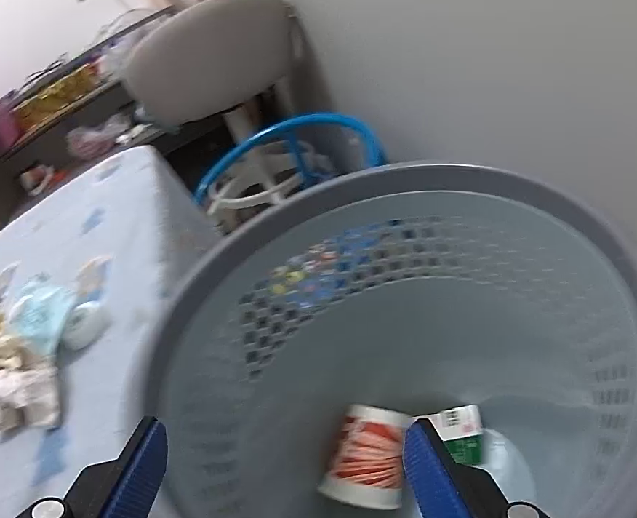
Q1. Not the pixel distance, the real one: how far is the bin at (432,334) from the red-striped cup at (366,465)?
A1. Roughly 4.6 inches.

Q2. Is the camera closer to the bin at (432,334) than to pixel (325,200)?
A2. No.

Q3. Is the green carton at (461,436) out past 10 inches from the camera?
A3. Yes.

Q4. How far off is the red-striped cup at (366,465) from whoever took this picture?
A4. Roughly 12.8 inches.

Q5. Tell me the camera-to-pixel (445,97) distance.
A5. Roughly 19.8 inches.

